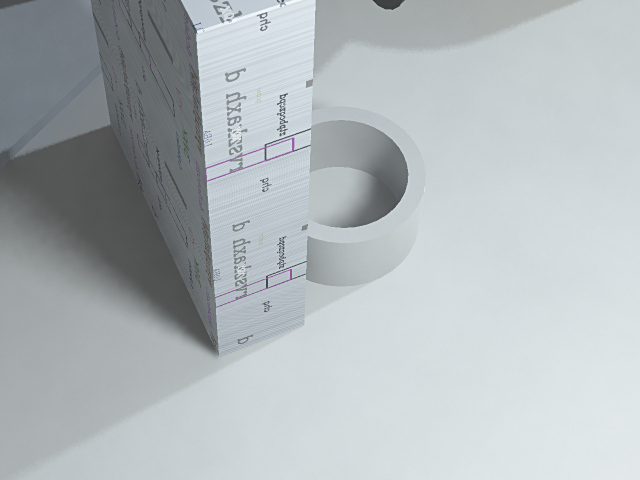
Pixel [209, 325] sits 31.9 inches from the camera.
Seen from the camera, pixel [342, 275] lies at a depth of 32.9 inches.
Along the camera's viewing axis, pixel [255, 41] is 23.6 inches out.
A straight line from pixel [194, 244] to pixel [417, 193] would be 5.5 inches long.
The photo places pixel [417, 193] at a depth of 32.4 inches.
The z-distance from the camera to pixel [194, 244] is 30.0 inches.
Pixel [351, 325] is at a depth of 32.7 inches.
